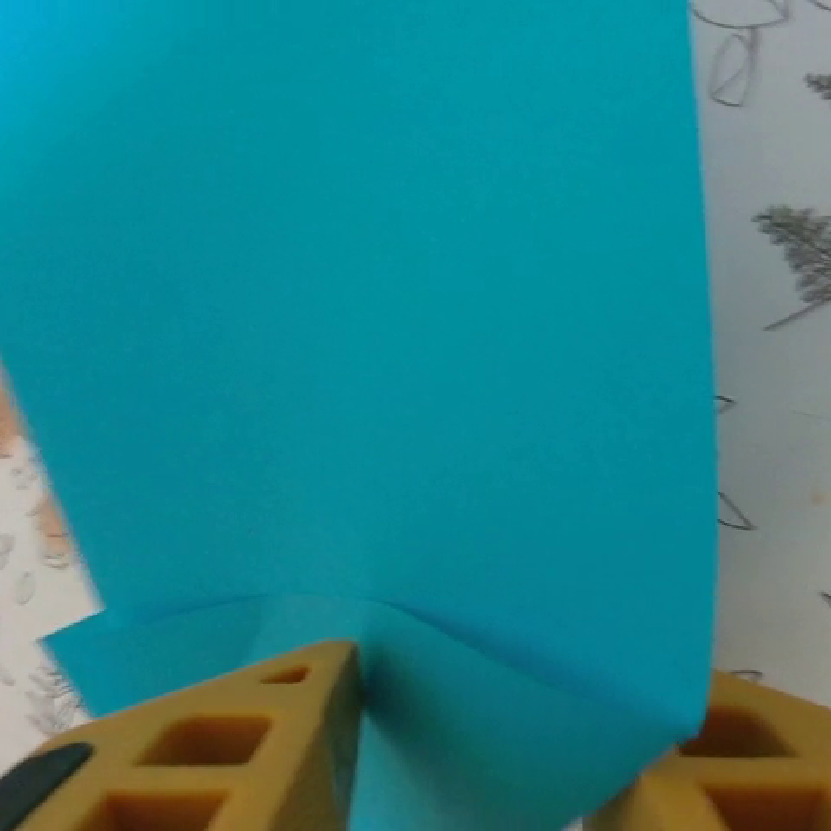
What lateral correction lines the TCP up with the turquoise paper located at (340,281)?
Left: 19 mm.
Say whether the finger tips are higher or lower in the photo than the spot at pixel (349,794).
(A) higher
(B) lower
A
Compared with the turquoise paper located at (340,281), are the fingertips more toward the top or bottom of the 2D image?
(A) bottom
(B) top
A
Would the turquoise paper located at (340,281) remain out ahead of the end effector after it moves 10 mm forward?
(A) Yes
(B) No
A
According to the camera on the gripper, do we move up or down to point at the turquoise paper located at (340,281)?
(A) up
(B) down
A
